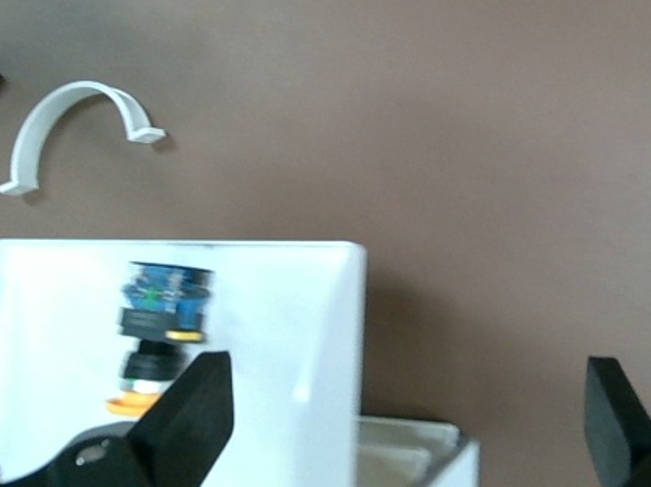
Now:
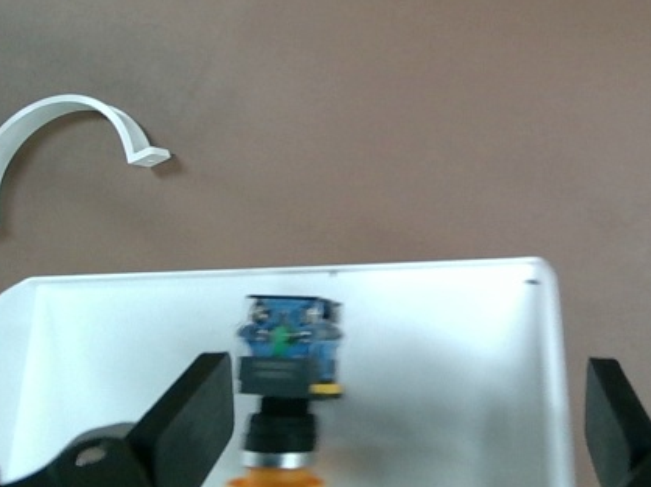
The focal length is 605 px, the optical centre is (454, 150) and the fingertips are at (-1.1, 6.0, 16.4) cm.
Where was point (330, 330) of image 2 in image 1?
[190, 291]
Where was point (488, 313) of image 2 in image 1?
[314, 286]
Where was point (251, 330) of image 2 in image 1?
[131, 288]
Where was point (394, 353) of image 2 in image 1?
[247, 312]
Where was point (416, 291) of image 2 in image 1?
[266, 264]
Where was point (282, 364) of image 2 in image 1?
[147, 315]
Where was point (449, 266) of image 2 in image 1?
[289, 247]
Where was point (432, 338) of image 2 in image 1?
[274, 302]
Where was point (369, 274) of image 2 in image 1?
[236, 249]
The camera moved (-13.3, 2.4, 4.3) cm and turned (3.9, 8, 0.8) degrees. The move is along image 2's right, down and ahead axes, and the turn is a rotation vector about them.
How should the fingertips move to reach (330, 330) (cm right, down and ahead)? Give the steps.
In image 1: (190, 291)
Lens distortion: small
Without the rotation = (190, 291) rotated by (-3.9, -8, -0.8) degrees = (78, 353)
Parallax in x = 78 - 330 = -252 px
Pixels from centre = 78 - 454 = -376 px
Depth = (focal length * move right - pixels from centre * move ahead) / parallax = (605 * (-13.3) - (-376) * 4.3) / (-252) = (-8046.5 - (-1616.8)) / (-252) = -6429.7 / (-252) = 25.5 cm
Right of the camera = (x - centre x) * depth / focal length = (330 - 454) * 25.5 / 605 = -5.2 cm
Down from the camera = (y - centre y) * depth / focal length = (330 - 150) * 25.5 / 605 = 7.6 cm
Offset = (right, down, depth) - fingertips = (-5.2, 7.6, 25.5) - (-1.1, 6.0, 16.4) = (-4.1, 1.6, 9.1) cm
Between the fingers? no
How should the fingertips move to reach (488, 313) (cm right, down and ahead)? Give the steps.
In image 1: (314, 286)
Lens distortion: small
Without the rotation = (314, 286) rotated by (-3.9, -8, -0.8) degrees = (220, 340)
Parallax in x = 220 - 488 = -268 px
Pixels from centre = 220 - 454 = -234 px
Depth = (focal length * move right - pixels from centre * move ahead) / parallax = (605 * (-13.3) - (-234) * 4.3) / (-268) = (-8046.5 - (-1006.2)) / (-268) = -7040.3 / (-268) = 26.3 cm
Right of the camera = (x - centre x) * depth / focal length = (488 - 454) * 26.3 / 605 = 1.5 cm
Down from the camera = (y - centre y) * depth / focal length = (313 - 150) * 26.3 / 605 = 7.1 cm
Offset = (right, down, depth) - fingertips = (1.5, 7.1, 26.3) - (-1.1, 6.0, 16.4) = (2.6, 1.1, 9.9) cm
Between the fingers? no
